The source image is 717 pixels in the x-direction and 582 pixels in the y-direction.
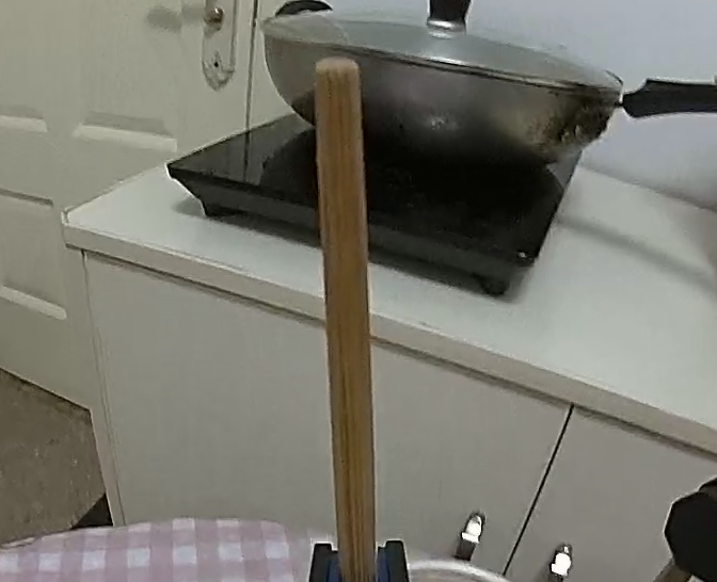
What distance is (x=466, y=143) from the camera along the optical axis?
19.18 inches

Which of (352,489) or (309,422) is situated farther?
(309,422)

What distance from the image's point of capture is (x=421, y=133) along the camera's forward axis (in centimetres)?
48.7

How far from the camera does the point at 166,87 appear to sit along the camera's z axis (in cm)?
99.3

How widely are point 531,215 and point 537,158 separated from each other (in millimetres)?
51

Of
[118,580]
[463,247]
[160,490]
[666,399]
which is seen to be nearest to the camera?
[118,580]

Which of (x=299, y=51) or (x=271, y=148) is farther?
(x=271, y=148)

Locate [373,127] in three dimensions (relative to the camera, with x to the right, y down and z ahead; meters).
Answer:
(0.012, -0.127, 0.502)

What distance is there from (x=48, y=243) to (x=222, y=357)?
3.136 feet

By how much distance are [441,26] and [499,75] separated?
0.497 ft

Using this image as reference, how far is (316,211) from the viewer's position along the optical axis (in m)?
0.455

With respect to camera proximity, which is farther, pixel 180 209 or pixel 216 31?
pixel 216 31

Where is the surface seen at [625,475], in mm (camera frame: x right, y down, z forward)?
(170, 113, 383)

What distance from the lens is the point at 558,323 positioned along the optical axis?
16.75 inches

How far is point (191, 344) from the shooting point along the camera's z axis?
482 millimetres

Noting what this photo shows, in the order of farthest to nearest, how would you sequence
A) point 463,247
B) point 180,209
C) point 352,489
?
point 180,209 → point 463,247 → point 352,489

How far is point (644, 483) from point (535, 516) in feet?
0.276

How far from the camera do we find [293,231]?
495 mm

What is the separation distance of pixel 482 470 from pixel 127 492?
37.2 centimetres

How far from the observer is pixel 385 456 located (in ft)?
1.480

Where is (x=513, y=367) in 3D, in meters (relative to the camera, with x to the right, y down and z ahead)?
(0.092, 0.044, 0.385)

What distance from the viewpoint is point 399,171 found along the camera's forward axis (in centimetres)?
53.1

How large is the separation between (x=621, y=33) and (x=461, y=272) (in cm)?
44.8
